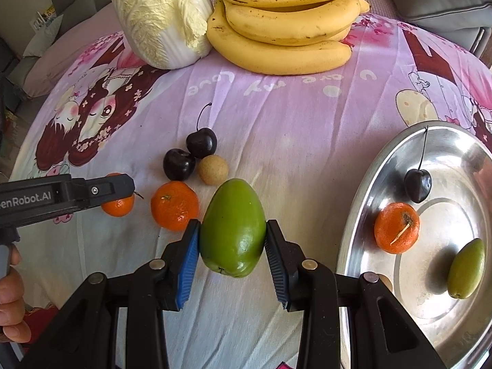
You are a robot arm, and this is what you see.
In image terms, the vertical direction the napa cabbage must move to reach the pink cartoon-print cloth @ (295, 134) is down.
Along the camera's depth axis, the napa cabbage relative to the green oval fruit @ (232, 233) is farther.
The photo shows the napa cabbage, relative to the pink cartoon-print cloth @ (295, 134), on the left.
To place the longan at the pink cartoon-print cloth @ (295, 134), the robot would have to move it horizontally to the right in the image.
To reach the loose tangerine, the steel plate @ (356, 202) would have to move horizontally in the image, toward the left.
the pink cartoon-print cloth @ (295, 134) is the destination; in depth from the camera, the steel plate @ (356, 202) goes farther
